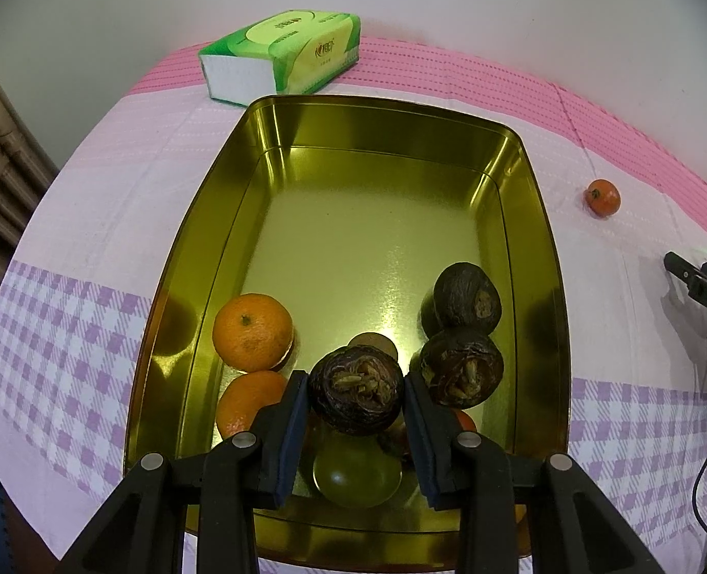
Going by depth from the camera, is pixel x=179, y=138 the nearer one relative to pixel x=568, y=275?

nope

Which one is more distant from the lens: the dark wrinkled fruit located at x=356, y=390 or pixel x=263, y=66?

Of the dark wrinkled fruit located at x=356, y=390 and pixel x=263, y=66, the one farther from the camera is pixel x=263, y=66.

What's the spatial distance between pixel x=216, y=289 and the green tissue pack located at x=284, y=56, in centimeters? A rough figure will do.

As the crow flies, pixel x=216, y=289 to the green tissue pack located at x=284, y=56 is 18 centimeters.

Depth of the green fruit from the viewer, in centimeters? A rough figure will do.

The z-distance from the camera to the green fruit is 11 centimeters.

Can the camera see the gold tin right now?

yep

